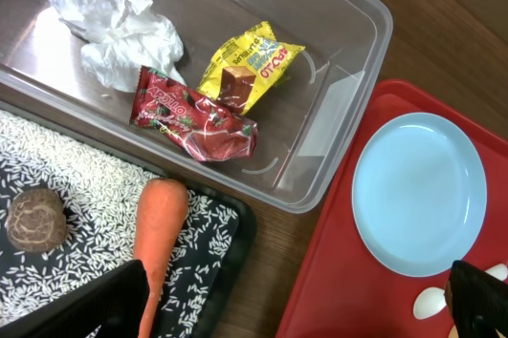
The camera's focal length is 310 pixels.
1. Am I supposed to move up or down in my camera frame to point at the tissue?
Up
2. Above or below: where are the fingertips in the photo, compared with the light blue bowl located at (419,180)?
Below
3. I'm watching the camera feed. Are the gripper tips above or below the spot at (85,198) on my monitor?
Below
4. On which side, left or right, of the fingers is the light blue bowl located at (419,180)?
Right
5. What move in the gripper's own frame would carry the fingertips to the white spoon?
Right by 15.1 cm, down by 22.8 cm, forward by 18.1 cm
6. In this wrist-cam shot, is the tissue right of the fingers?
No
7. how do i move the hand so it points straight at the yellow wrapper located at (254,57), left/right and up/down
Left by 4.1 cm, up by 3.8 cm
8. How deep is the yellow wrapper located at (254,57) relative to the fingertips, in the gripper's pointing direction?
22.1 cm
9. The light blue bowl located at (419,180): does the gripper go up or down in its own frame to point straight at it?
Down
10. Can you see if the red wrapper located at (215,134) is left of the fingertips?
Yes
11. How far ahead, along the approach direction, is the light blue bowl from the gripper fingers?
25.5 cm
